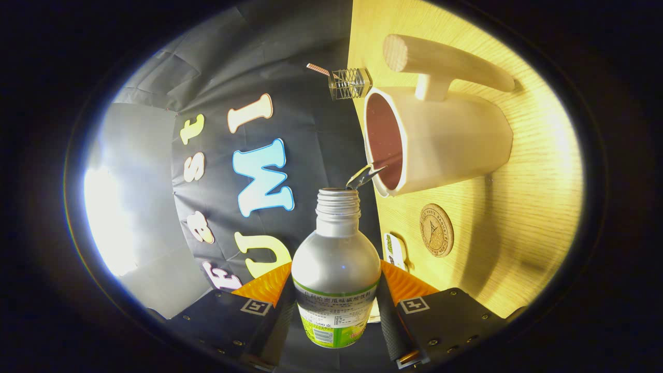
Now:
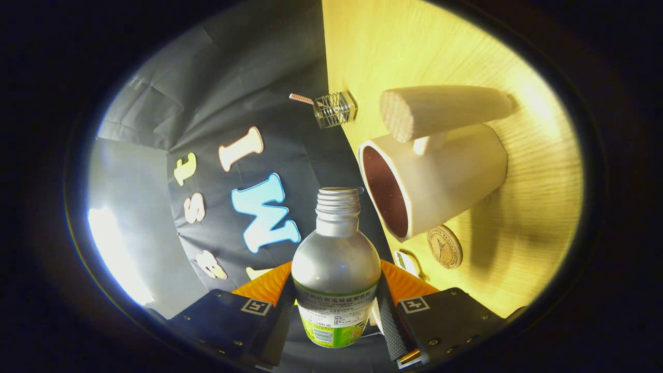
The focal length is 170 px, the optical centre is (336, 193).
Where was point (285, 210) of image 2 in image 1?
[283, 176]
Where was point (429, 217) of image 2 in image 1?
[425, 165]
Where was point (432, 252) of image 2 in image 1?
[423, 235]
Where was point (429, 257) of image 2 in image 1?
[418, 241]
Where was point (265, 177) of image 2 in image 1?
[270, 142]
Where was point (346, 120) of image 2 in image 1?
[358, 95]
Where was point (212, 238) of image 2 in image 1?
[206, 198]
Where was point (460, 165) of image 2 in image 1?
[462, 123]
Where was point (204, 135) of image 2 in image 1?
[216, 99]
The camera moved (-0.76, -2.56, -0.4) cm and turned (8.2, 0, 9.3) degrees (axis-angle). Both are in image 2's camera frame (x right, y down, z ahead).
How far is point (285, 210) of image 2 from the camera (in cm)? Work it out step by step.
In image 1: (283, 176)
Lens distortion: small
Corrected for the turn = (283, 176) rotated by (-8.2, 0, -9.3) degrees = (283, 209)
Parallax in x = 283 - 285 = -2 px, too small to triangulate
Depth by eye ~ 69.1 cm
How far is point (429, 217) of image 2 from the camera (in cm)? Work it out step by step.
In image 1: (425, 165)
Lens distortion: too large to triangulate
Depth by eye ~ 7.8 cm
